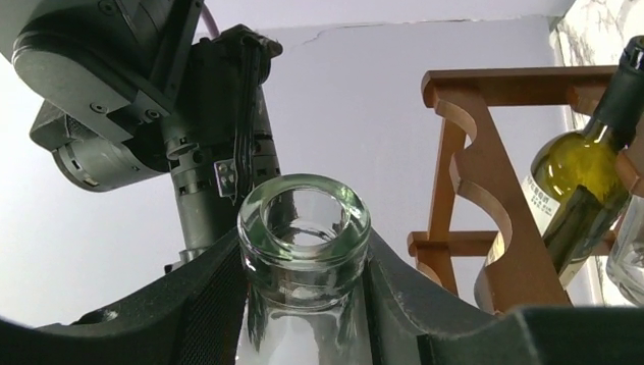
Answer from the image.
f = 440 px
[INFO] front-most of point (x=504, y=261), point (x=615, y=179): Point (x=504, y=261).
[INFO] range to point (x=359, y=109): 737 mm.
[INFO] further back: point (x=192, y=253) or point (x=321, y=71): Point (x=321, y=71).
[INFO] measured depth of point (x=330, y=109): 741 mm.
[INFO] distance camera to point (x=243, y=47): 224 mm.
